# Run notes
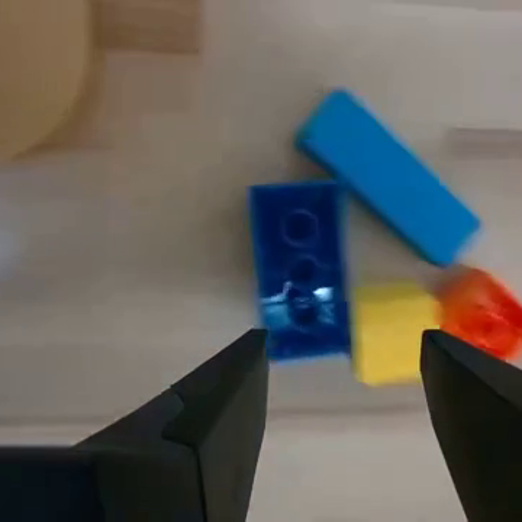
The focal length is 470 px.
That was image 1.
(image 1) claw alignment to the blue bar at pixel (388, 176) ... Right: 20 millimetres, then up: 27 millimetres
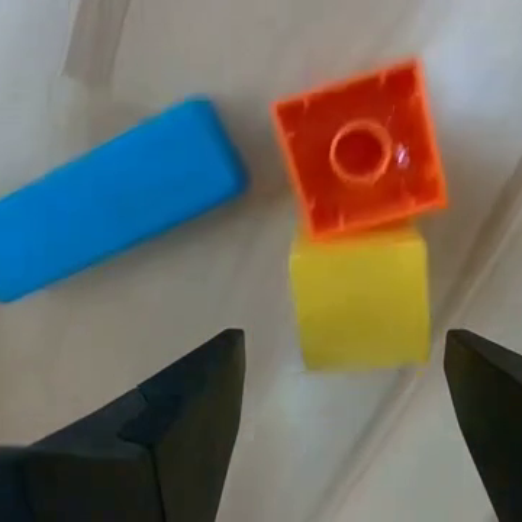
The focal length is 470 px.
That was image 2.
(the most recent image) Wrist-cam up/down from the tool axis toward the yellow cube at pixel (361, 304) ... Up
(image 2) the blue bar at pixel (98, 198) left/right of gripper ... Left
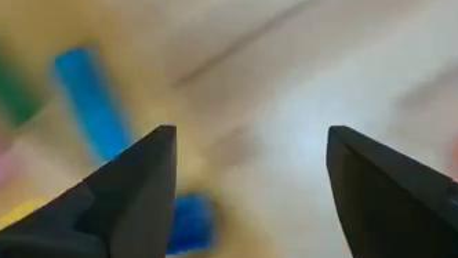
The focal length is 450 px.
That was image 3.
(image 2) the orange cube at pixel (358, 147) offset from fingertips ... Right: 2 millimetres, then up: 45 millimetres, then forward: 8 millimetres
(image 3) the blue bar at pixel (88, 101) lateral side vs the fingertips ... Left
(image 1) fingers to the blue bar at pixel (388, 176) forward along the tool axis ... 76 millimetres
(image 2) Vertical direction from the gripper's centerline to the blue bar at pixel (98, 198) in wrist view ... Up
